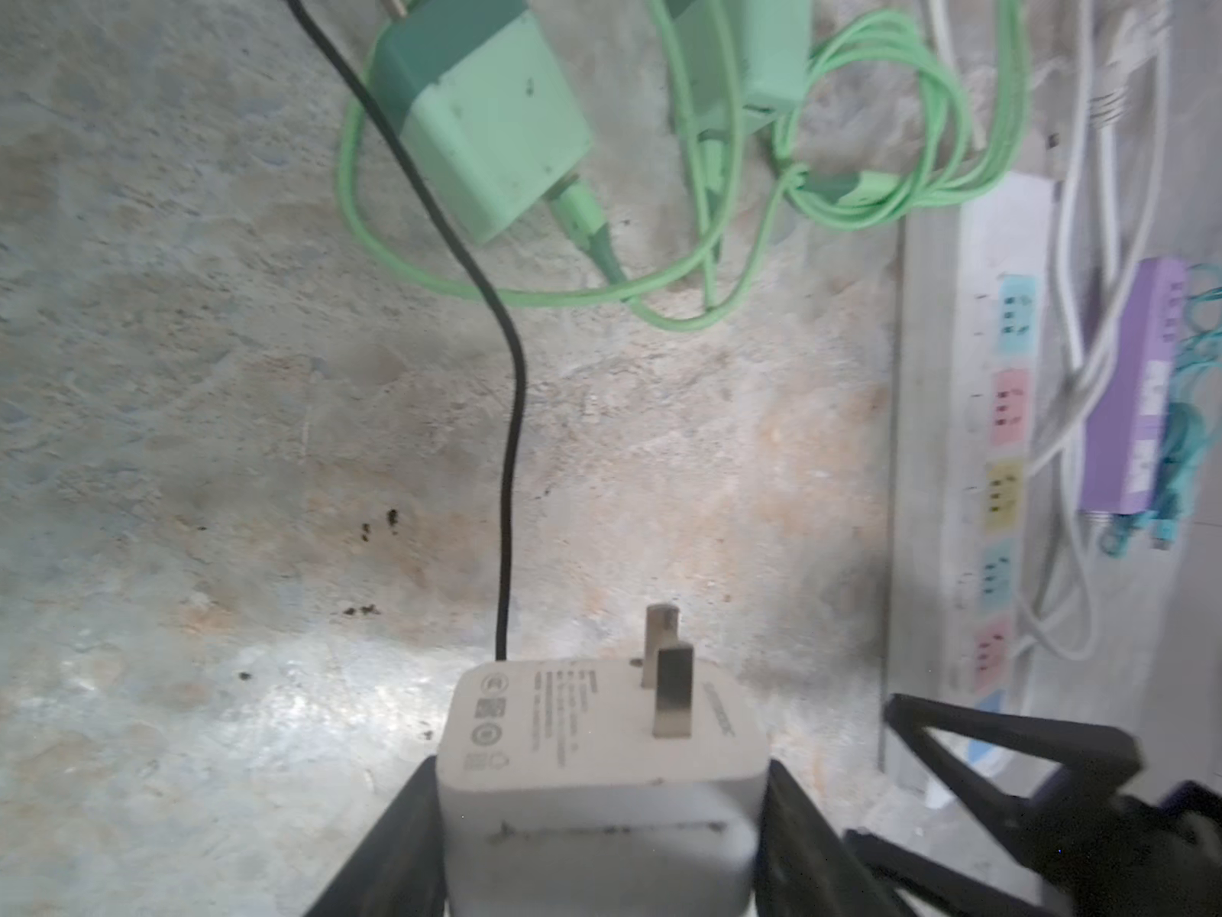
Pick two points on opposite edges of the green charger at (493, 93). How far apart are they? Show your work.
True size: about 4.4 cm
Opposite edges: (407, 149), (554, 55)
Size in the image = sqrt((554 - 407)^2 + (149 - 55)^2) = 174 px
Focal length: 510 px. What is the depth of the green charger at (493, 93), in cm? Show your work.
Depth = focal length * true size / size in the image = 510 * 4.4 / 174 = 12.9 cm
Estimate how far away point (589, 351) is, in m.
0.18
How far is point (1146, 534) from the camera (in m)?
0.47
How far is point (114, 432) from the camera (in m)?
0.12
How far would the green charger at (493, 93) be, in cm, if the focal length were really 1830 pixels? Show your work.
Depth = focal length * true size / size in the image = 1830 * 4.4 / 174 = 46.3 cm
